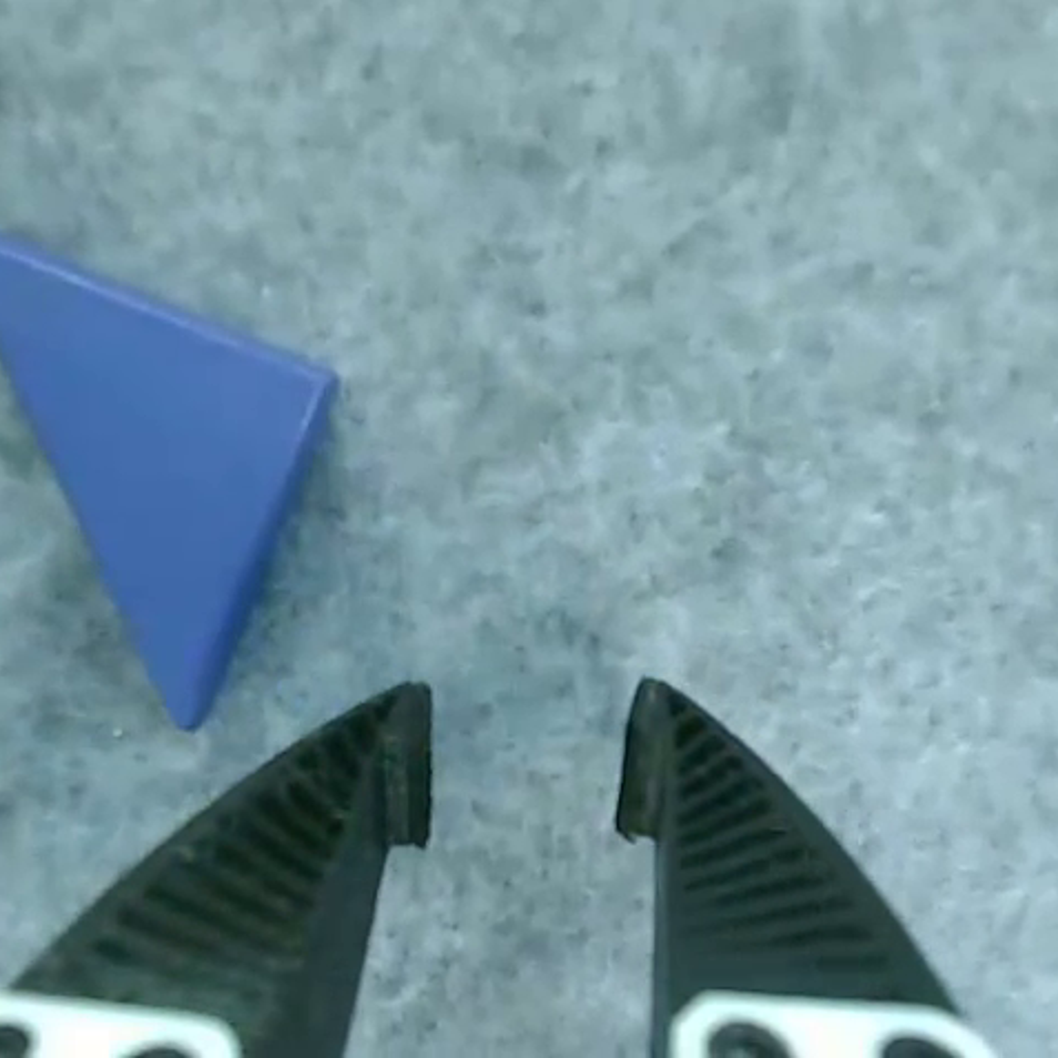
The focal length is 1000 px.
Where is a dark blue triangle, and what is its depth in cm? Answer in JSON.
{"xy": [180, 426], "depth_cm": 11.3}
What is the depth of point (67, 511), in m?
0.123
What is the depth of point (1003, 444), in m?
0.122
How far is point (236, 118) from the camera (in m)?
0.118
